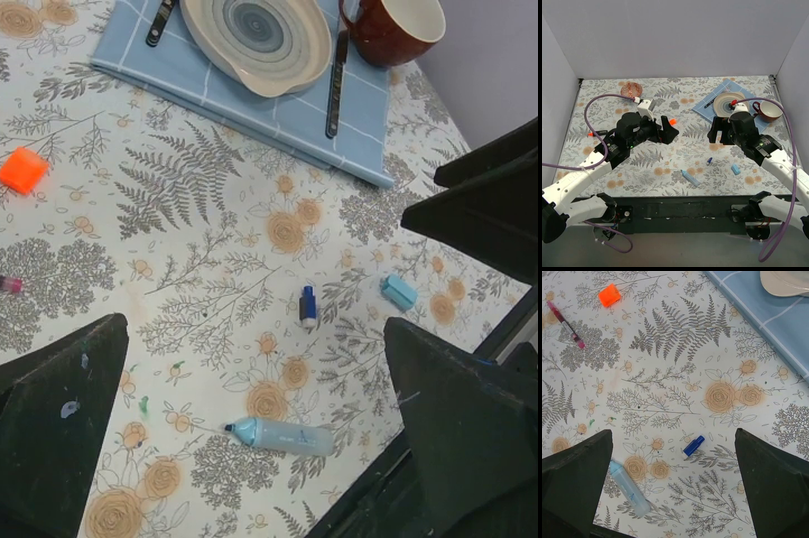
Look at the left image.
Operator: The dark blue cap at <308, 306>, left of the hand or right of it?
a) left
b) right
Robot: b
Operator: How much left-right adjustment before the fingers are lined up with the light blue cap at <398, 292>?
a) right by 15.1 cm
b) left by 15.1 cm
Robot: a
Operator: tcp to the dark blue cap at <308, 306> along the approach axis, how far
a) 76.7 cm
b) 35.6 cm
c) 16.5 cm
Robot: c
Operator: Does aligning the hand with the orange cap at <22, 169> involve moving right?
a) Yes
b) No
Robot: b
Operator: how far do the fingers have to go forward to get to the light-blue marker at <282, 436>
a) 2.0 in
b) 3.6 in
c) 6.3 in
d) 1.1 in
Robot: a
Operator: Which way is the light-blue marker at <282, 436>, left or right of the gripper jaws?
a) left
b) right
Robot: b
